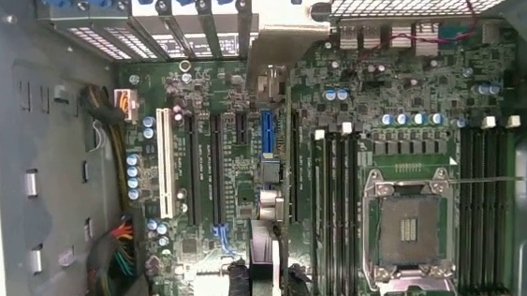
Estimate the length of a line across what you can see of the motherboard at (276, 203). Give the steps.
Actual size ≈ 31.1 cm
Edges: (135, 210), (512, 192)
Size in the image = √((512 - 135)² + (210 - 192)²) = 377 px
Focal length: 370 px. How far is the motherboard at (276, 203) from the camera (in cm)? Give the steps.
Depth = focal length × actual size / size in the image = 370 × 31.1 / 377 = 30.5 cm
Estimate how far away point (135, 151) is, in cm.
29.6
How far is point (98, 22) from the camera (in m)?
0.193
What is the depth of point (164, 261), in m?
0.304
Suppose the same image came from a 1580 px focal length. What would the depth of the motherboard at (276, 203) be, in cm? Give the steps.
Depth = focal length × actual size / size in the image = 1580 × 31.1 / 377 = 130.3 cm
